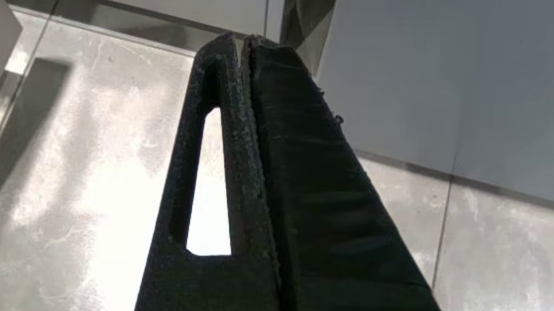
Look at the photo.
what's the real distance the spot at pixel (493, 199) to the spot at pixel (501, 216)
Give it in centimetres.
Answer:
Roughly 2.4 cm in a straight line.
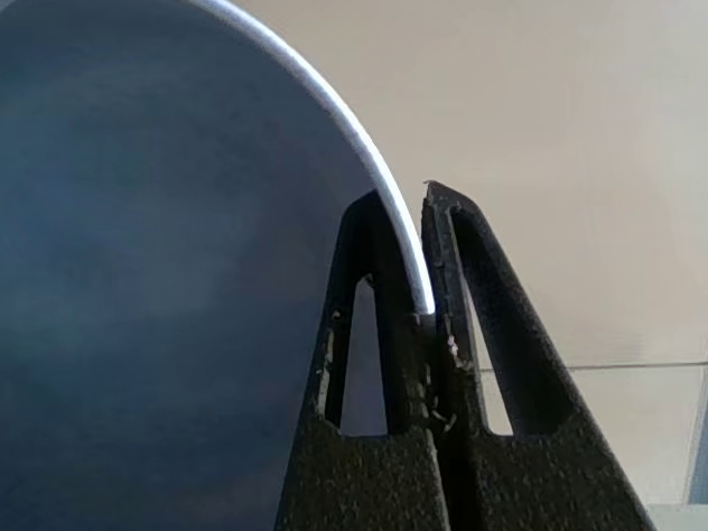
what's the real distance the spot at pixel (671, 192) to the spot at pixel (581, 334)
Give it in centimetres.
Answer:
Roughly 8.3 cm in a straight line.
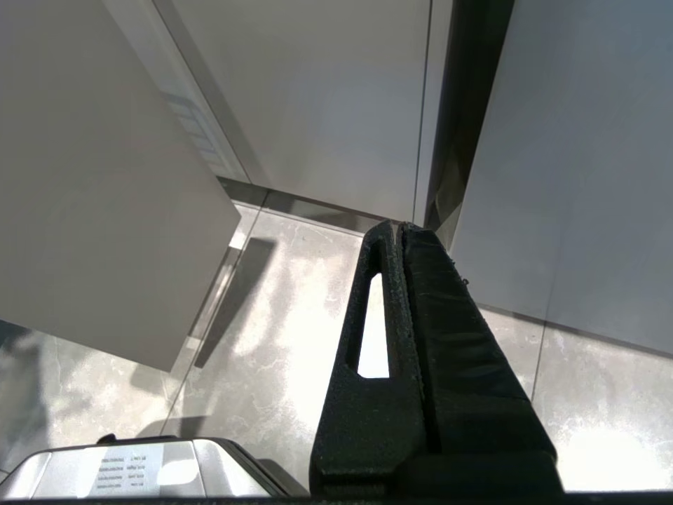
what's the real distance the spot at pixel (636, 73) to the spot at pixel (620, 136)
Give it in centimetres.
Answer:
Roughly 6.6 cm in a straight line.
